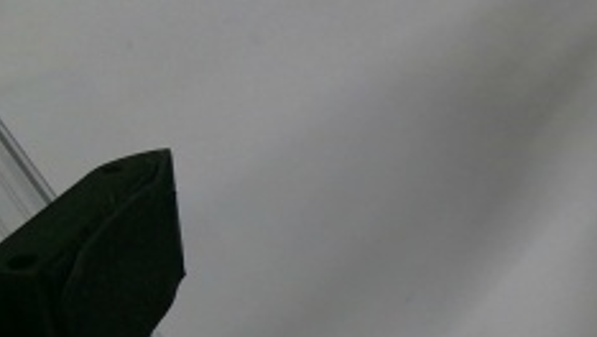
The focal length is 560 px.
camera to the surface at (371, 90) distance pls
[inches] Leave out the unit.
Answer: 11.7
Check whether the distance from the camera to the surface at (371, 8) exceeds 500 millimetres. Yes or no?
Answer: No.
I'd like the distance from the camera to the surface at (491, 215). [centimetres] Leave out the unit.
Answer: 26.2
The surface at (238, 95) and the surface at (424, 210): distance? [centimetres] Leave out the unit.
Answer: 11.0
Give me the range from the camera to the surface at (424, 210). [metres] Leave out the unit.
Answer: 0.261
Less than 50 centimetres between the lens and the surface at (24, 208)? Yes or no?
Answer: Yes.
